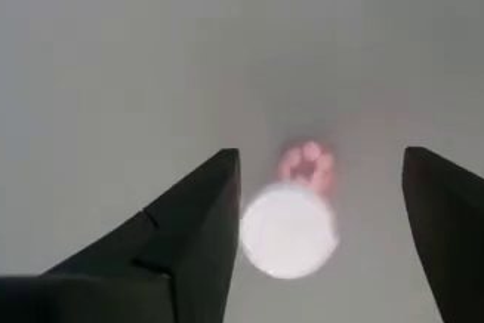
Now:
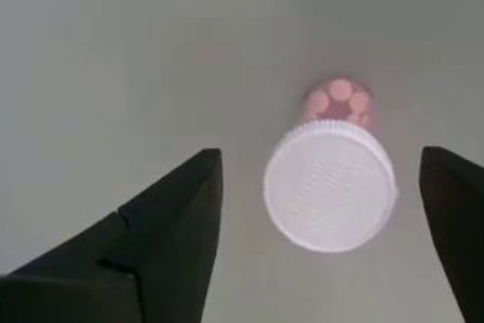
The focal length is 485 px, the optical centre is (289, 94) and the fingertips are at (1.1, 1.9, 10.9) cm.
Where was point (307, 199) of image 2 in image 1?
[274, 236]
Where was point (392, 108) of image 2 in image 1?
[350, 167]
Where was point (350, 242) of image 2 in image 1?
[303, 270]
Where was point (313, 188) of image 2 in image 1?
[278, 231]
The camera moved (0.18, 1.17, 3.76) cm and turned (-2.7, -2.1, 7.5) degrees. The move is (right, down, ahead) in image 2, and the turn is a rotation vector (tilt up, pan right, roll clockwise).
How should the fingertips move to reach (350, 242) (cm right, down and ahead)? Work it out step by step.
In image 1: (303, 270)
Lens distortion: small
Without the rotation = (303, 270) rotated by (2.7, 2.1, -7.5) degrees = (342, 241)
Disparity in x = 342 - 350 = -8 px, too small to triangulate
Depth ≈ 9.4 cm
Right of the camera = (x - centre x) × depth / focal length = (350 - 289) × 9.4 / 485 = 1.2 cm
Down from the camera = (y - centre y) × depth / focal length = (242 - 94) × 9.4 / 485 = 2.9 cm
Offset = (right, down, depth) - fingertips = (1.2, 2.9, 9.4) - (1.1, 1.9, 10.9) = (0.1, 1.0, -1.5) cm
Is that point where the fingertips would close? yes
